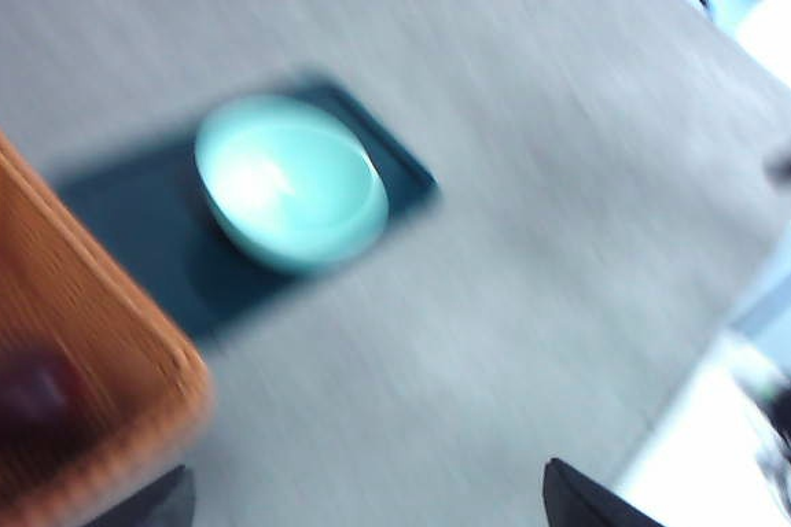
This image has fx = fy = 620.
How much do the fingers need to go left or right to get in line with the plum @ 18,398? Answer: Left: 0.168 m.
how should u move the fingers to reach the teal bowl @ 290,183 (side, height, depth) Answer: Left: 0.063 m; up: 0.010 m; forward: 0.378 m.
From the fingertips, how far forward (along the gripper axis) is the plum @ 18,398? Answer: 0.162 m.
